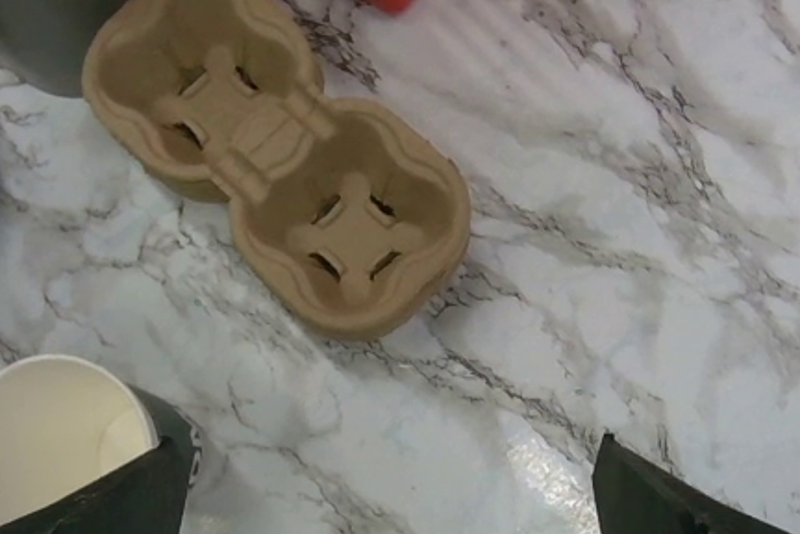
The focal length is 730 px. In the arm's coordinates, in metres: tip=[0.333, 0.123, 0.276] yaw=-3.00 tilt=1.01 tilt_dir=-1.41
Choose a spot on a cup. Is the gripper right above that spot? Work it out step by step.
Cup: pixel (54, 421)
Where the gripper would land: (421, 472)
Gap right in the picture ~ -0.189 m
Gap up in the picture ~ 0.027 m
Picture right, in the arm's axes = (cos(yaw), sin(yaw)) = (cos(-3.00), sin(-3.00)) = (-0.990, -0.141)
Picture up, in the arm's axes = (-sin(yaw), cos(yaw)) = (0.141, -0.990)
Move = gap right * picture right + gap up * picture up = -0.189 * (-0.990, -0.141) + 0.027 * (0.141, -0.990) = (0.191, 0.000) m
New position = tip + move = (0.333, 0.123) + (0.191, 0.000) = (0.524, 0.123) m
Distance to move = sqrt(0.191**2 + 0.000**2) = 0.191 m
Lined up (within 0.02 m)? 0.191 >= 0.02, so no
